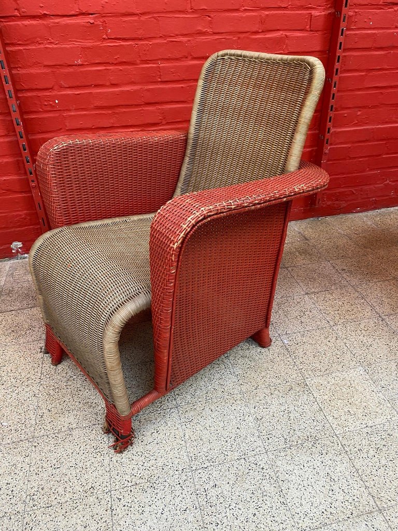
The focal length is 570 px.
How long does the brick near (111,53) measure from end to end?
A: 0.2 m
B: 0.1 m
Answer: A
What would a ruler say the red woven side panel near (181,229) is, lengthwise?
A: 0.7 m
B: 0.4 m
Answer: A
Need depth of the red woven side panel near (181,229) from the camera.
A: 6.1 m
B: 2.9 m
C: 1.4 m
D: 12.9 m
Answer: C
